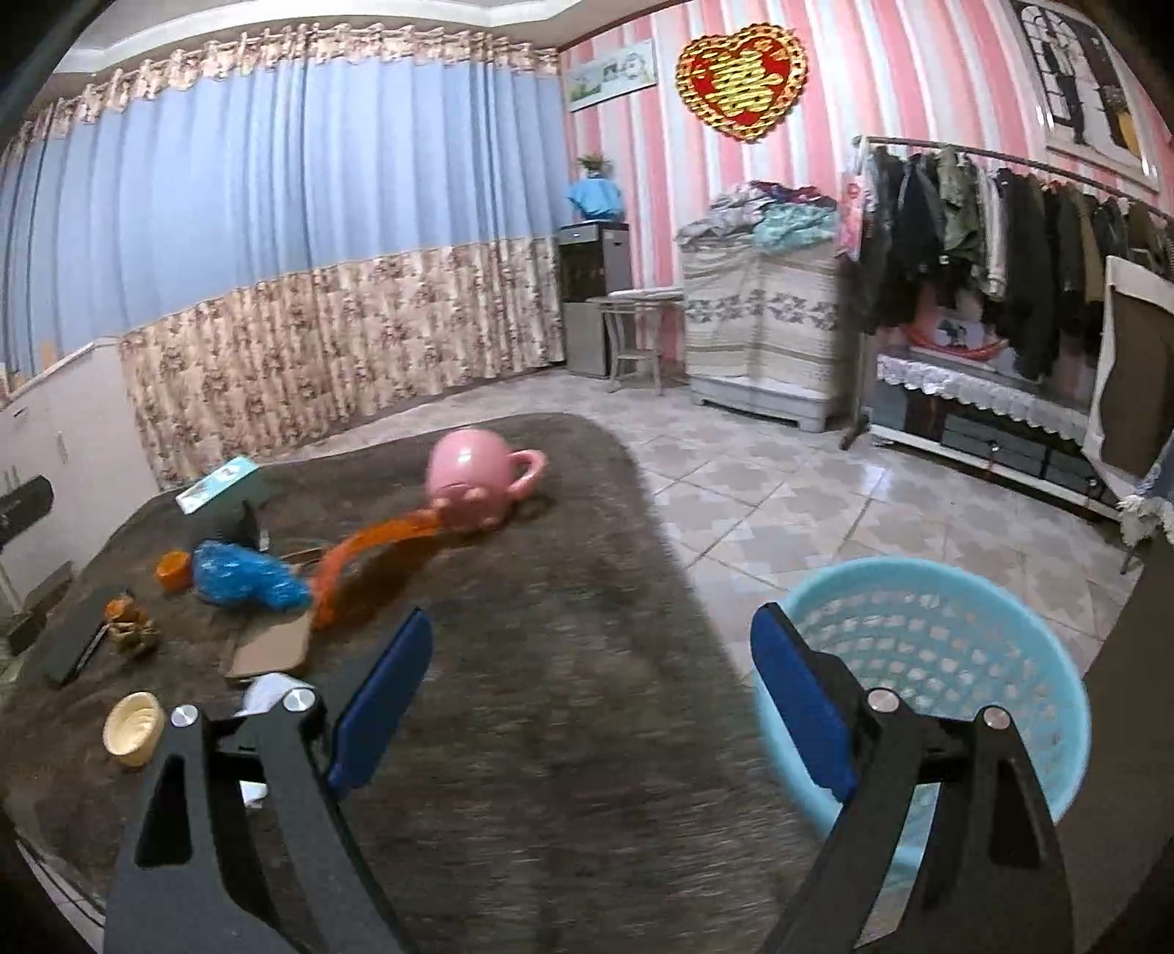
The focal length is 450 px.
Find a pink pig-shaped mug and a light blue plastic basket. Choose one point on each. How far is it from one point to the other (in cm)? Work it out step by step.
Pink pig-shaped mug: at (470, 485), depth ≈ 34.4 cm
Light blue plastic basket: at (935, 634), depth ≈ 27.1 cm
Gap in the image plane ≈ 39.3 cm
Depth gap = 34.4 - 27.1 = 7.3 cm
Total distance = √(gap in the image plane² + depth gap²) = √(39.3² + 7.3²) = 40.0 cm
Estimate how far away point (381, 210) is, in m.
2.003
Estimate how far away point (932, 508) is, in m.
1.196
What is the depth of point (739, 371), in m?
1.950
